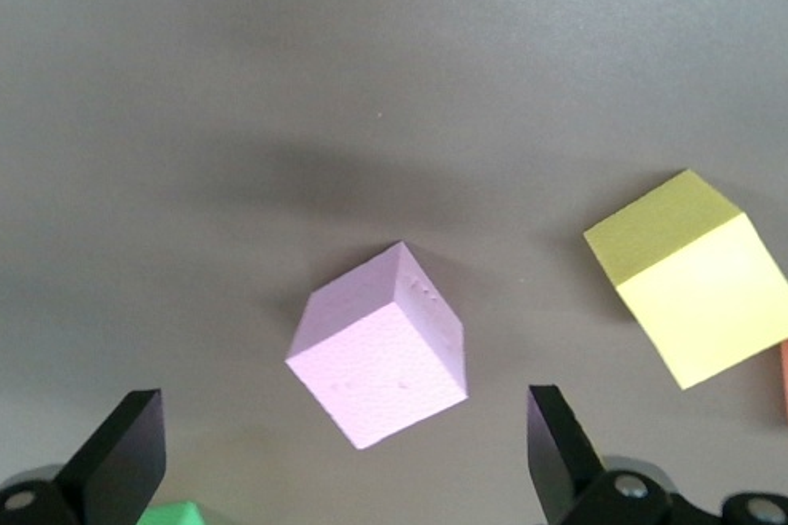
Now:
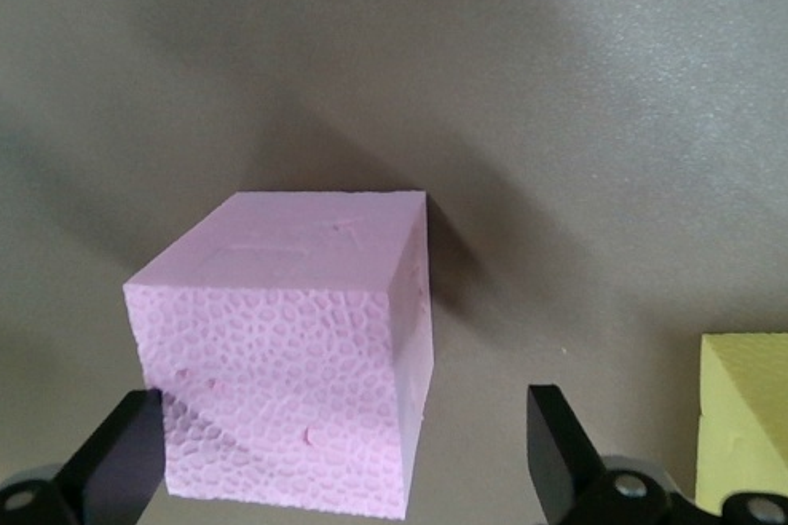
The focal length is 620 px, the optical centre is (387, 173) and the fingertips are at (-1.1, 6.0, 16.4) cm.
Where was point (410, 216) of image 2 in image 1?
[398, 260]
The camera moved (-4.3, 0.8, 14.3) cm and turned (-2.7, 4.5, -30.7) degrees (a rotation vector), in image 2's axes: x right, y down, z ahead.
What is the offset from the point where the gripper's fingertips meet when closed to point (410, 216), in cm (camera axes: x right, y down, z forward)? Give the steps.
In image 1: (398, 260)
Lens distortion: small
With the camera's turn undone = (398, 260) rotated by (2.7, -4.5, 30.7) degrees = (313, 213)
Parallax in x = 313 - 410 = -97 px
Pixels from centre = 313 - 387 = -74 px
Depth = (focal length * move right - pixels from centre * move ahead) / parallax = (620 * (-4.3) - (-74) * 14.3) / (-97) = (-2666 - (-1058.2)) / (-97) = -1607.8 / (-97) = 16.6 cm
Right of the camera = (x - centre x) * depth / focal length = (410 - 387) * 16.6 / 620 = 0.6 cm
Down from the camera = (y - centre y) * depth / focal length = (216 - 173) * 16.6 / 620 = 1.2 cm
Offset = (right, down, depth) - fingertips = (0.6, 1.2, 16.6) - (-1.1, 6.0, 16.4) = (1.7, -4.8, 0.2) cm
Between the fingers? no
